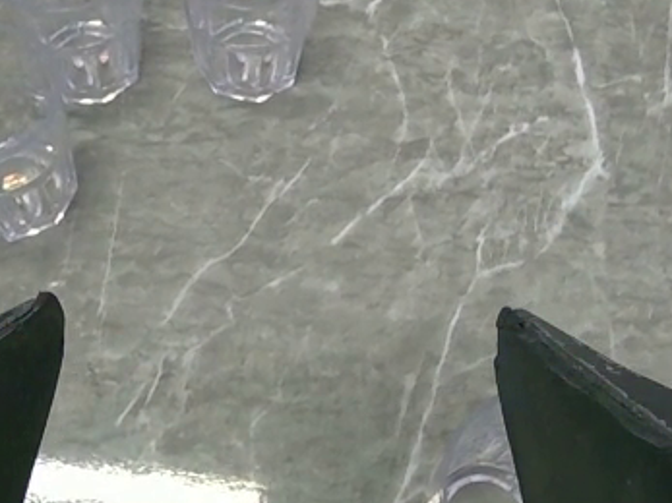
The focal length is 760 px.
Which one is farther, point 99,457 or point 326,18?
point 326,18

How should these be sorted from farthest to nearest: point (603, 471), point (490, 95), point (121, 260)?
point (490, 95) > point (121, 260) > point (603, 471)

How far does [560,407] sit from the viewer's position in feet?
0.37

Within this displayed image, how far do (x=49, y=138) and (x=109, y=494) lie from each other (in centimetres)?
18.2

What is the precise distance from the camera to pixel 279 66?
0.46 meters

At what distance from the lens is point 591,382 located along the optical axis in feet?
0.34

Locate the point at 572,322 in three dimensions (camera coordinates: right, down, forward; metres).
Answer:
(0.130, 0.039, 0.424)

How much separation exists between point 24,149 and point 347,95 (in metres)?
0.20

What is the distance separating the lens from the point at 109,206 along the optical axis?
423 mm

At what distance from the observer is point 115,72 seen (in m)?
0.45

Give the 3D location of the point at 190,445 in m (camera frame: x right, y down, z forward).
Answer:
(-0.071, 0.095, 0.370)

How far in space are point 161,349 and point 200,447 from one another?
0.180ft

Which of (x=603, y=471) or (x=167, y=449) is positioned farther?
(x=167, y=449)

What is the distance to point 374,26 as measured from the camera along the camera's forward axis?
1.653 feet

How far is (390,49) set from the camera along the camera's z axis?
497mm

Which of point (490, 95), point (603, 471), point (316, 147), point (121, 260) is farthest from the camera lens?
point (490, 95)

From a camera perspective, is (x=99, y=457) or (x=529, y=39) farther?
(x=529, y=39)

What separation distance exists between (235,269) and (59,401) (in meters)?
0.11

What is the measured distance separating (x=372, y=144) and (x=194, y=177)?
109mm

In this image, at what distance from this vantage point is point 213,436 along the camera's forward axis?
14.70 inches

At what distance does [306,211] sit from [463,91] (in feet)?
0.45

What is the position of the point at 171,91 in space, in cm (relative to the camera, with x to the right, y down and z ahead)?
(-10.2, -9.9, 46.2)

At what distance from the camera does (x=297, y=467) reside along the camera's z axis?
0.37 meters
